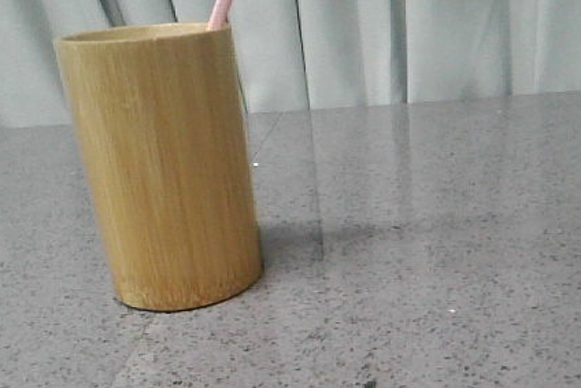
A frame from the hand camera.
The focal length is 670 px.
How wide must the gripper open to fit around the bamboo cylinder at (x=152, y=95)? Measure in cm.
7.6 cm
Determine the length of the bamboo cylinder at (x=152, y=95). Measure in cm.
14.8 cm
